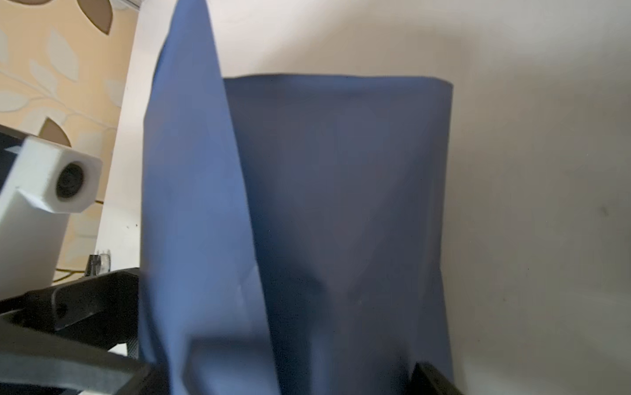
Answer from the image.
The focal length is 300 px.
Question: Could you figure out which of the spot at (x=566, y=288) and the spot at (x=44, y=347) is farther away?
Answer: The spot at (x=566, y=288).

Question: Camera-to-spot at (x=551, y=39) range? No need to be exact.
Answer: 13 centimeters.

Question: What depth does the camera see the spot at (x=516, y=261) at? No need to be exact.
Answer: 13 centimeters.

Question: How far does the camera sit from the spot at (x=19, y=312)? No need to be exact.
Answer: 11 centimeters.

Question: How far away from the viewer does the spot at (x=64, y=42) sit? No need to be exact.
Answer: 52 centimeters.

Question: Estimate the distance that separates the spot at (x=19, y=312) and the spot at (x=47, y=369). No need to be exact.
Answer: 5 centimeters.

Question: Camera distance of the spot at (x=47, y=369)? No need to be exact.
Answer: 8 centimeters.

